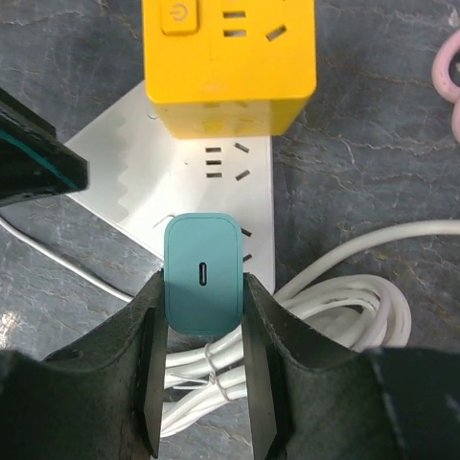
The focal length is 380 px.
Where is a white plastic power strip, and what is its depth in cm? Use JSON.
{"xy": [149, 176], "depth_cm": 19.1}
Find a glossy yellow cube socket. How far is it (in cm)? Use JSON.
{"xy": [230, 62], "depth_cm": 12.7}
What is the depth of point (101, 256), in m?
0.248
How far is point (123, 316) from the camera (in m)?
0.101
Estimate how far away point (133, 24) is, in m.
0.235
